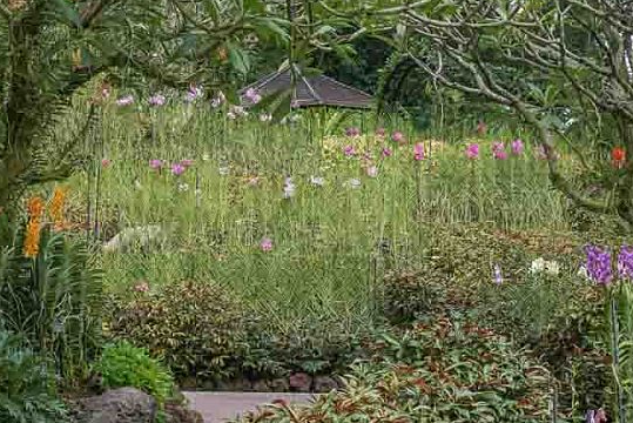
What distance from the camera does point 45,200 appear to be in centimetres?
544

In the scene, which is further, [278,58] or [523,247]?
[523,247]

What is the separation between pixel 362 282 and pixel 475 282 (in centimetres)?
121

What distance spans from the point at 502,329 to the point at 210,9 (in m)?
3.47

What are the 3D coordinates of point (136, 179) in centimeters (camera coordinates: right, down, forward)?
(-166, -30, 1012)

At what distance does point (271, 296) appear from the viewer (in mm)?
7871

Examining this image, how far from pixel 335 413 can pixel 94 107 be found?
1.29m

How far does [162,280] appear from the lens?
823cm

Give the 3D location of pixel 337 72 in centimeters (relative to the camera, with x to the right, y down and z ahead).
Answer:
(45, -294, 2304)

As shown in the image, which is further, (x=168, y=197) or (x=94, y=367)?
(x=168, y=197)

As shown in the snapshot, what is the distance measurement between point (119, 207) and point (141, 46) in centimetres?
631

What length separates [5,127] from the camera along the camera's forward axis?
11.3 feet

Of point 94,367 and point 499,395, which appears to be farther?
point 94,367

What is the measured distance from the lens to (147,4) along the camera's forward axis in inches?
124

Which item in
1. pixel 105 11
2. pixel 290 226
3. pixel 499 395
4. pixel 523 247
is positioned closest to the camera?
pixel 105 11

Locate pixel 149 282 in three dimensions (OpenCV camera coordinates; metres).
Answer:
(-1.24, 0.53, 8.17)

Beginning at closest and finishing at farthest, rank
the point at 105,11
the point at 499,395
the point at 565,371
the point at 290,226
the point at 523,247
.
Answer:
the point at 105,11
the point at 499,395
the point at 565,371
the point at 523,247
the point at 290,226

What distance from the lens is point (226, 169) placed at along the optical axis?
1022 cm

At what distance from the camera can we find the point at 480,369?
4274 mm

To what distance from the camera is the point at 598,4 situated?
16.4 ft

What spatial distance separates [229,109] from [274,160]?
0.93m

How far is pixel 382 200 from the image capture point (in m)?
9.24

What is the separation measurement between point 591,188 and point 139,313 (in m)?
3.66
